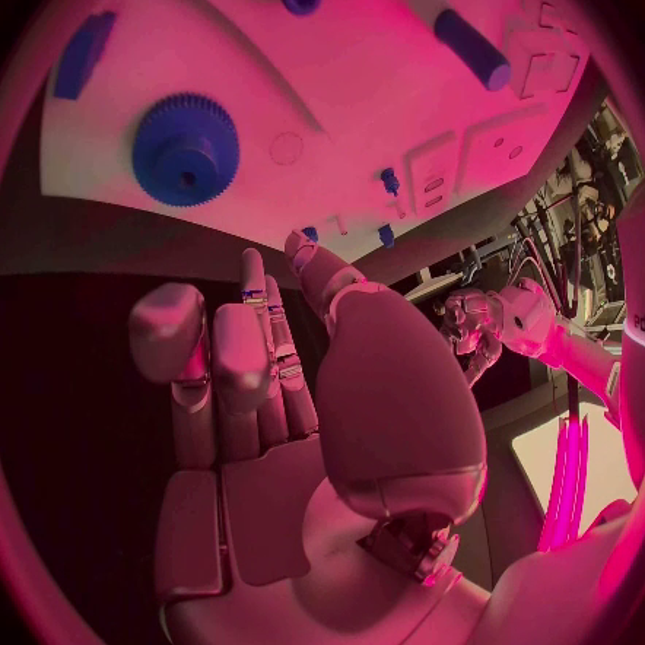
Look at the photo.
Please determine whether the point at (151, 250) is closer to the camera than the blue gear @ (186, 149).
nope
